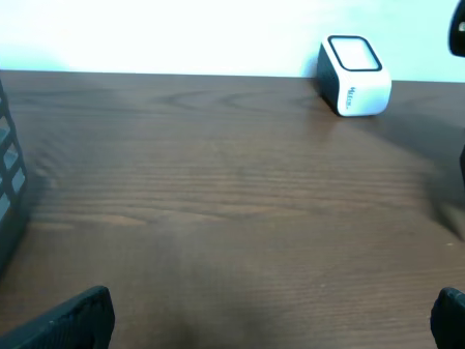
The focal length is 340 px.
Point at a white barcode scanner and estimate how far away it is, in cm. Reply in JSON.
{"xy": [352, 71], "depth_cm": 48.5}
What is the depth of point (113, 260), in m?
0.278
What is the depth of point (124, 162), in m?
0.378
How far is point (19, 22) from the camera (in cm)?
49.6
